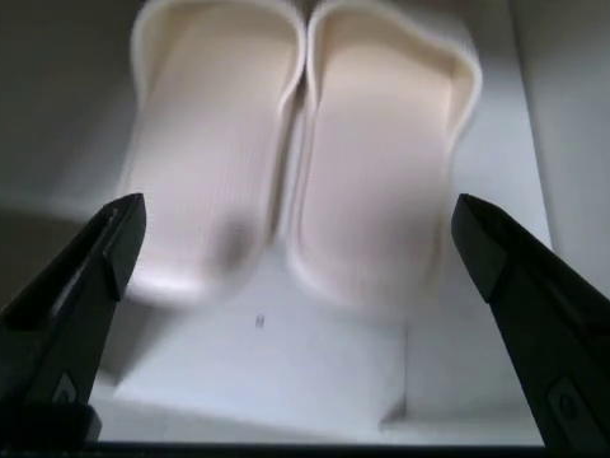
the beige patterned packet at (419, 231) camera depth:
no beige patterned packet in this image
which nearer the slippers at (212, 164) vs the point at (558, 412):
the point at (558, 412)
